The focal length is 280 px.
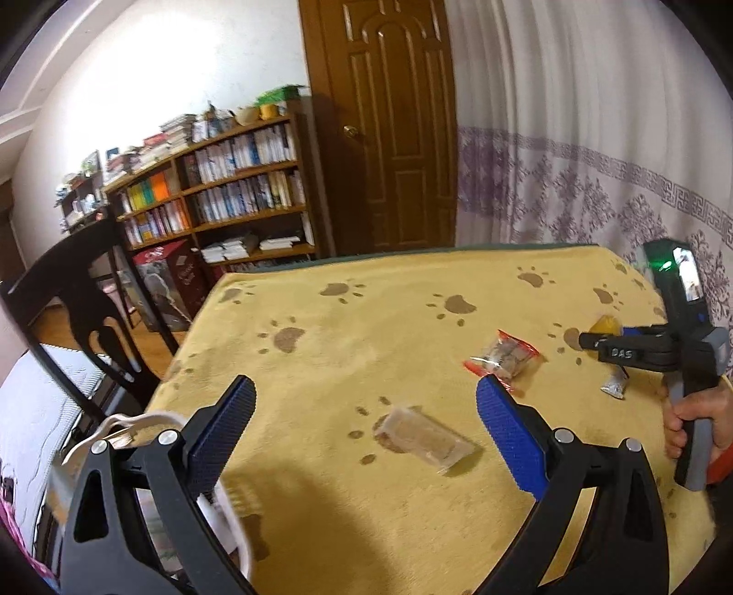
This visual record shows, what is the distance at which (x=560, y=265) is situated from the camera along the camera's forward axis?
413mm

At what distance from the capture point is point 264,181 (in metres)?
1.444

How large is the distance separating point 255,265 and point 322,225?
51.2cm

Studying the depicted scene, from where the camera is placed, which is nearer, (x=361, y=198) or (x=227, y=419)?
(x=227, y=419)

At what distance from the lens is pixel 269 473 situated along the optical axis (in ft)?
0.652

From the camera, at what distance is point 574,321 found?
30.3cm

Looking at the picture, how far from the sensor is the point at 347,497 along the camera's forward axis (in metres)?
0.182

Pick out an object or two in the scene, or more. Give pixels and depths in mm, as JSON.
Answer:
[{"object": "tablecloth", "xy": [367, 321], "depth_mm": 353}]

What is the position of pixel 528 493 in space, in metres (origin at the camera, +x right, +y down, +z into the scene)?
(0.134, 0.157, 0.158)

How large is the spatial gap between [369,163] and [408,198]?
1.059 feet

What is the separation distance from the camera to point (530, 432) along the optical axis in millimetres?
68

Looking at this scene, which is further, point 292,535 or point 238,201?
point 238,201

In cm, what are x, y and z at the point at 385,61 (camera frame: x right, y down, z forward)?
(12.3, -134.4, 116.6)

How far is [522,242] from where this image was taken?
40.75 inches

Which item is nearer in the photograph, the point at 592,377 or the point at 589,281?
the point at 592,377

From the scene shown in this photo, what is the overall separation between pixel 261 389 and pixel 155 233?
2.050 metres

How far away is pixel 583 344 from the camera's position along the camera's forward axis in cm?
24.1

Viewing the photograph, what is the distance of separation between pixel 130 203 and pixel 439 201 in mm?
2251
